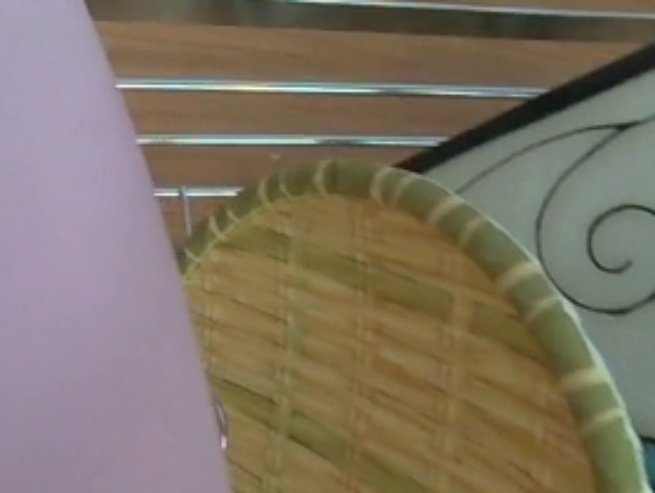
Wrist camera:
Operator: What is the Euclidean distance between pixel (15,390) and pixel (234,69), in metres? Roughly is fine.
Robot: 0.30
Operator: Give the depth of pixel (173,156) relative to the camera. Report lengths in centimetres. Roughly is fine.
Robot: 34
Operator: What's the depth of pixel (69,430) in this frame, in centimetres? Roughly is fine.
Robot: 7
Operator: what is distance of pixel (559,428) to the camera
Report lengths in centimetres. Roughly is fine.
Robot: 17
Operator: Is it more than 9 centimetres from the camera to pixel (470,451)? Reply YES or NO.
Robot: YES
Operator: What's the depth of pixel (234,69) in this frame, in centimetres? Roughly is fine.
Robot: 36
